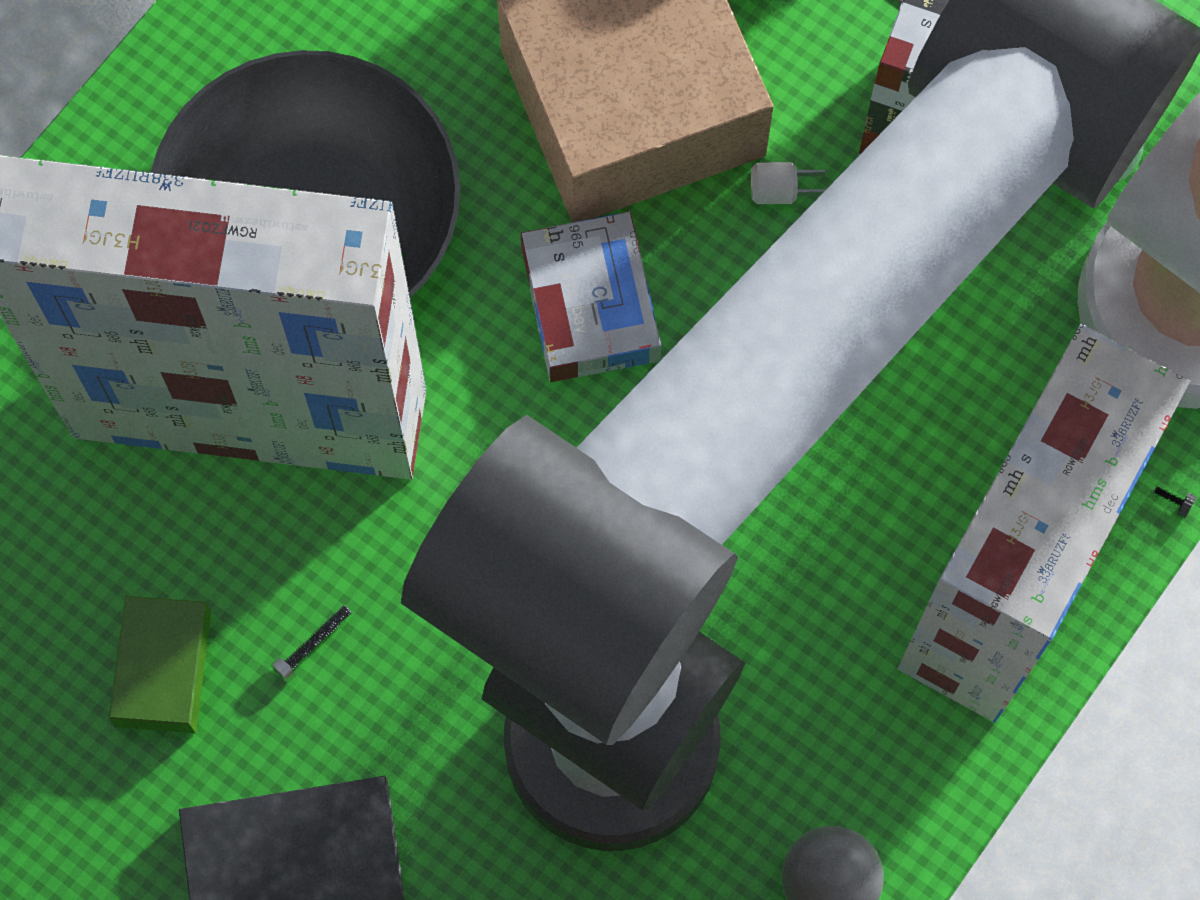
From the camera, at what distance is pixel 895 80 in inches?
61.82

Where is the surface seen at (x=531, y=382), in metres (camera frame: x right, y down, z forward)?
(-0.041, -0.040, 1.665)

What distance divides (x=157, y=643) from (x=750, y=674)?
34.1 cm

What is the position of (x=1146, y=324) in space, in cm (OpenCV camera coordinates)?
(32.2, -7.4, 163.9)

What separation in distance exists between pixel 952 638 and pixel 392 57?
20.58 inches

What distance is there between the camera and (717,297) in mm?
1681

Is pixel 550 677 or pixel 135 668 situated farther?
pixel 135 668

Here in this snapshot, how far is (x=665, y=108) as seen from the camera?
163.6 centimetres

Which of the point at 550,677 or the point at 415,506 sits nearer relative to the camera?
the point at 550,677

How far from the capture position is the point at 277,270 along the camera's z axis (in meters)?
1.37

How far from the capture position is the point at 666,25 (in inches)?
65.02

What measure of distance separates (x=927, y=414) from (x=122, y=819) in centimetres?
52.6

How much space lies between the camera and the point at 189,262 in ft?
4.49

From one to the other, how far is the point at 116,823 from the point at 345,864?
0.14 metres

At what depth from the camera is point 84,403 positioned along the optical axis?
1.58 meters

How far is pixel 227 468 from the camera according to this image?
164.8 centimetres

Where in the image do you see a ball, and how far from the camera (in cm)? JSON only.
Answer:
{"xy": [832, 867], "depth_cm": 152.2}

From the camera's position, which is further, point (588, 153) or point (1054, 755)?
point (1054, 755)
